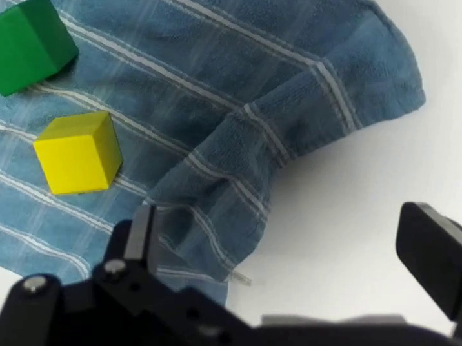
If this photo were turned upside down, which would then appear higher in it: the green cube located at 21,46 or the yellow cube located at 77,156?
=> the yellow cube
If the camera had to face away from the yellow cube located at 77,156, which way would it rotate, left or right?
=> right
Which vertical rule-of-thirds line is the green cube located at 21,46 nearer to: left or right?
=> left
